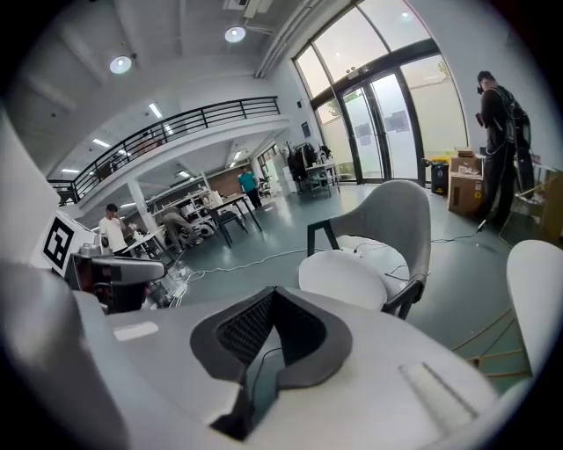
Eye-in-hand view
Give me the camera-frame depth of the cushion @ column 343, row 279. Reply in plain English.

The cushion @ column 343, row 279 sits 48.3 cm from the camera.

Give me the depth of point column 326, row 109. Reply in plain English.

Point column 326, row 109 sits 295.1 cm from the camera.

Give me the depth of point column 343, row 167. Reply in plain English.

Point column 343, row 167 sits 344.7 cm from the camera.

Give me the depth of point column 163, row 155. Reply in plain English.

Point column 163, row 155 sits 270.1 cm from the camera.

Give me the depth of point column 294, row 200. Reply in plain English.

Point column 294, row 200 sits 369.8 cm from the camera.

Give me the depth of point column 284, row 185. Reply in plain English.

Point column 284, row 185 sits 504.3 cm from the camera.

